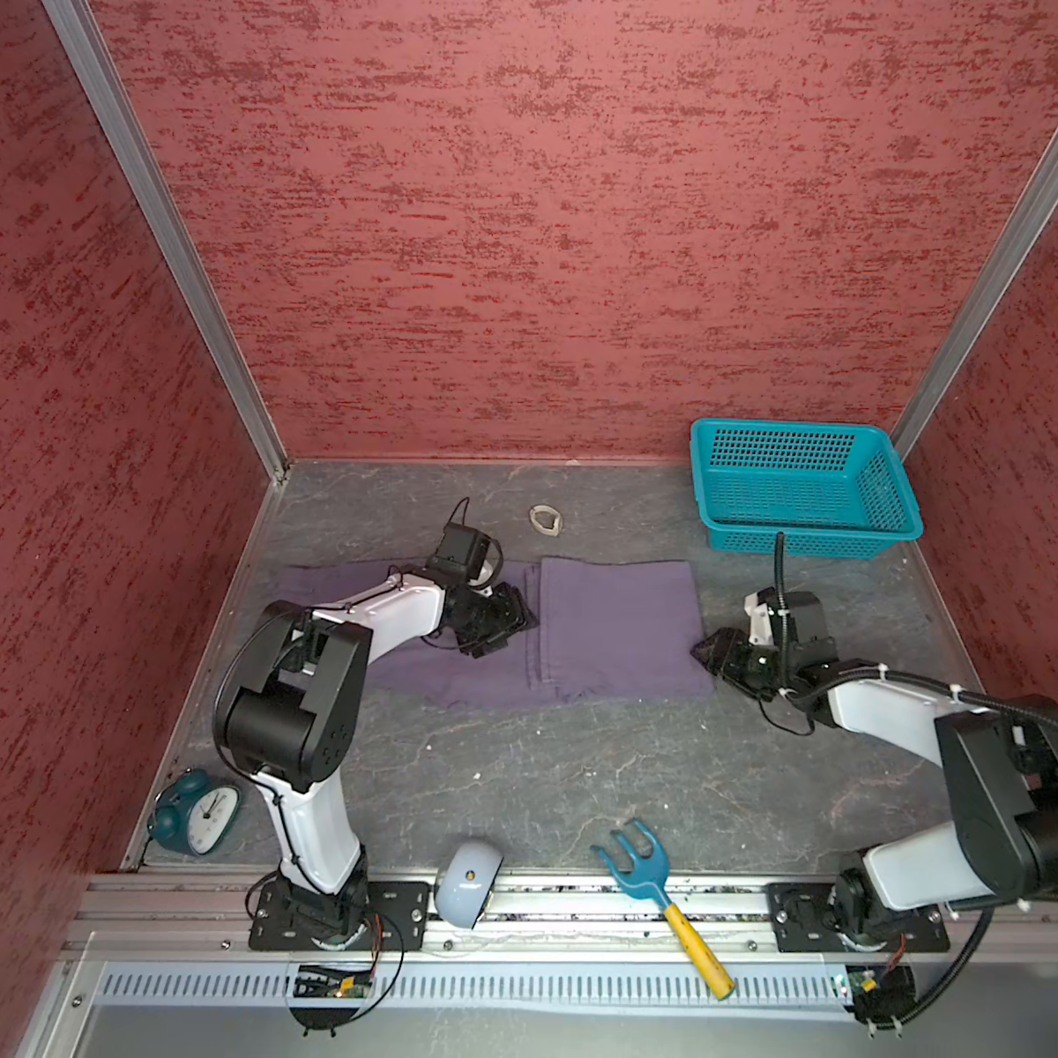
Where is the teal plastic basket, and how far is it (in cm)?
(841, 491), 122.9 cm
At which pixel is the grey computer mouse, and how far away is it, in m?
(468, 875), 0.696 m
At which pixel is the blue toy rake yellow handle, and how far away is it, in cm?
(648, 875), 76.7 cm
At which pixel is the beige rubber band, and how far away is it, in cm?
(556, 529), 111.4 cm
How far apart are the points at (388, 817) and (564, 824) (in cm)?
22.9
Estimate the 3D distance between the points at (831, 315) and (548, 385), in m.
0.47
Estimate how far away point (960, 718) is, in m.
0.48
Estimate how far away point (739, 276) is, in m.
0.97
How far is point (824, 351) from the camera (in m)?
1.07
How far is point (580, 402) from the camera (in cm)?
115.4
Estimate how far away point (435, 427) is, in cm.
120.8
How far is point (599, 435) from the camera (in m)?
1.22
